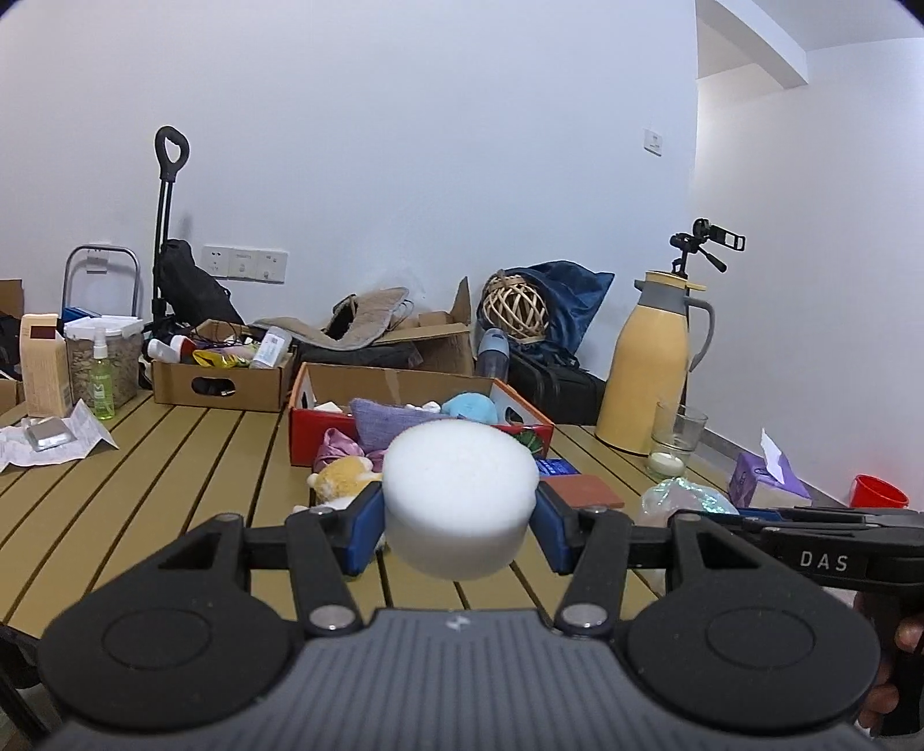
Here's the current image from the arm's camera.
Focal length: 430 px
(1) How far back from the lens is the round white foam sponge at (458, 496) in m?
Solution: roughly 0.129 m
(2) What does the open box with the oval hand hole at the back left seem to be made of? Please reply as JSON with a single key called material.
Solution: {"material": "cardboard"}
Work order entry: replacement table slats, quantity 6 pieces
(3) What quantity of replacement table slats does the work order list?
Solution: The work order lists 6 pieces.
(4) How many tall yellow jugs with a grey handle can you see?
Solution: Just one.
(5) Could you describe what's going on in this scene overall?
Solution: A dark gripper holds a rounded white object in front of a table with a slatted, tan surface. The table is cluttered with open boxes, a plush toy, bags and various household items. Behind it is a plain pale wall, with more of the room visible to the right.
